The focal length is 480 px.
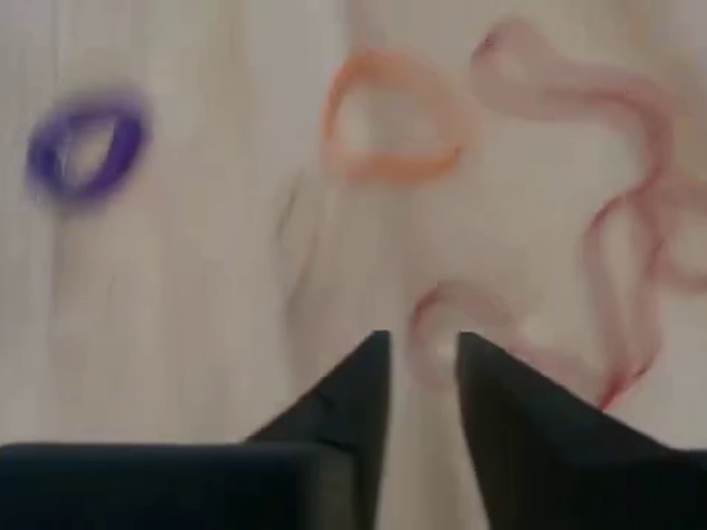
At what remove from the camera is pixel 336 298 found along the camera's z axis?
0.598ft

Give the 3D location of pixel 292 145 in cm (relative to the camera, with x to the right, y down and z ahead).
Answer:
(-2.6, -5.1, 20.8)

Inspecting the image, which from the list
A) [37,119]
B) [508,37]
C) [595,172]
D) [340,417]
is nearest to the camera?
[340,417]

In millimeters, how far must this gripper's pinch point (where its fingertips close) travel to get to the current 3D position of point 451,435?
66

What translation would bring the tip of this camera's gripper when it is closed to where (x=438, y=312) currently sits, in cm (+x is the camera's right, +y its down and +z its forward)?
(1.3, -0.2, 6.7)

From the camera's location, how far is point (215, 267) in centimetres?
19.4

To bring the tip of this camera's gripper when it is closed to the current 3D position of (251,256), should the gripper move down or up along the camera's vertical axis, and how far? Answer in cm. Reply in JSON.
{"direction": "up", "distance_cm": 2.3}

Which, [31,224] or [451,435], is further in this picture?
[31,224]

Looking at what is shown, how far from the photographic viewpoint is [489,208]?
18.5cm

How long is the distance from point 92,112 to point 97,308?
0.10 m

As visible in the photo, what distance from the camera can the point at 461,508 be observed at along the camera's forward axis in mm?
152

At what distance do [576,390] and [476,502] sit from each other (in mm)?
51

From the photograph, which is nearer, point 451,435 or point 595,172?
point 451,435

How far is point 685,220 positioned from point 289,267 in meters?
0.15

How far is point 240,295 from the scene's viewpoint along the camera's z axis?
0.617ft

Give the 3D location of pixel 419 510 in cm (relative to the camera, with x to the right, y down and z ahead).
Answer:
(2.2, 8.0, 15.4)

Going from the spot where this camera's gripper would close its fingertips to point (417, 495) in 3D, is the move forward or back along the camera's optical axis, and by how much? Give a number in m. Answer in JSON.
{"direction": "forward", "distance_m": 0.047}

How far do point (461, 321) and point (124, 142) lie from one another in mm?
165

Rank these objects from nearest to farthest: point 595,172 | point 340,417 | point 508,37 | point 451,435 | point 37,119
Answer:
point 340,417, point 451,435, point 595,172, point 508,37, point 37,119

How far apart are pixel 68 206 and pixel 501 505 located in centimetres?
21.0

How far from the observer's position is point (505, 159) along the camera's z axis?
7.53 inches

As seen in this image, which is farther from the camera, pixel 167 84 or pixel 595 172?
pixel 167 84

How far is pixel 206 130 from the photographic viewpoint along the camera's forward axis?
0.711 ft

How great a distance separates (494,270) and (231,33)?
16.9 cm

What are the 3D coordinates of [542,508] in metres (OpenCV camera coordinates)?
(0.025, 0.032, 0.060)

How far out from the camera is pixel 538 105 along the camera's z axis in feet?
0.65

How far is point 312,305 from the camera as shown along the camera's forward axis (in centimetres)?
18.3
